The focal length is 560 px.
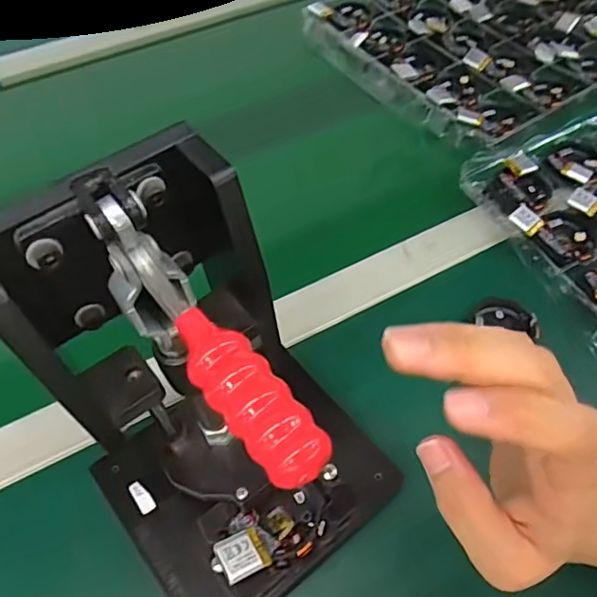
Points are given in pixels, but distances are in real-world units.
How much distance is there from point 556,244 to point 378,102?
0.243 m

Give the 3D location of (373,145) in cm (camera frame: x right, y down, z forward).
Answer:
(7.6, -15.2, 55.7)

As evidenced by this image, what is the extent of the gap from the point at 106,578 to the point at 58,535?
44 millimetres

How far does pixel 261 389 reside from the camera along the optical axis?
6.44 inches

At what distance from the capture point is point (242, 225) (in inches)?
8.68

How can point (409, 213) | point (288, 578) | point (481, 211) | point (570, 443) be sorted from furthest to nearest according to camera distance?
point (409, 213) > point (481, 211) > point (288, 578) > point (570, 443)

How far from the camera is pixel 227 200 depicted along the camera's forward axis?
212mm

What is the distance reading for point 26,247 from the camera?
0.658 feet

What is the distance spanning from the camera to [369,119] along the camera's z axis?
0.564 m

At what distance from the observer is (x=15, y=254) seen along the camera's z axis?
199mm

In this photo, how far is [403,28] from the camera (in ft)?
2.039

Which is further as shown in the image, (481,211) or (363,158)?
(363,158)

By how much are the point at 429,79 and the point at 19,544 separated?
0.527 meters

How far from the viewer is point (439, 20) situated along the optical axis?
2.062 feet

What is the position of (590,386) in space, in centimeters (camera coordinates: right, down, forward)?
(20.4, 6.1, 36.8)

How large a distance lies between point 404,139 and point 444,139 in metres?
0.042

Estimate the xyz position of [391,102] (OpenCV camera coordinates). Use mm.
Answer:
(93, -194, 555)

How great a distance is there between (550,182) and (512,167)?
1.40 inches

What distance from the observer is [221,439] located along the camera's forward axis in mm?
298

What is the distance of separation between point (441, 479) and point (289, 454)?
78 millimetres

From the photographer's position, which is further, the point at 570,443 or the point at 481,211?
the point at 481,211

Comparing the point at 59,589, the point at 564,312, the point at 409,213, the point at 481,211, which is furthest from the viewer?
the point at 409,213

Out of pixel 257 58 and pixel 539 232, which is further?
pixel 257 58
